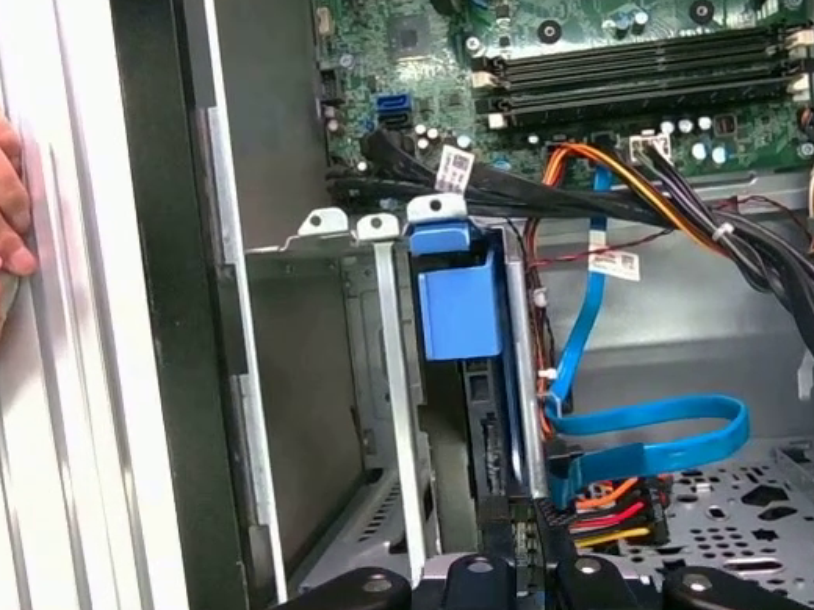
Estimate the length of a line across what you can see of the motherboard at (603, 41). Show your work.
True size ≈ 24.2 cm
Edge pixels: (318, 41), (813, 41)
Apparent size = 813 - 318 = 495 px
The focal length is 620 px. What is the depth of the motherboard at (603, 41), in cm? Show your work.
Depth = focal length * true size / apparent size = 620 * 24.2 / 495 = 30.3 cm
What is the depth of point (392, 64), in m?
0.321
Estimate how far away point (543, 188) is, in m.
0.251
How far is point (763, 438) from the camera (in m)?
0.332
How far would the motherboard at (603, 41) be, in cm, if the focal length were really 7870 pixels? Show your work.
Depth = focal length * true size / apparent size = 7870 * 24.2 / 495 = 384.8 cm
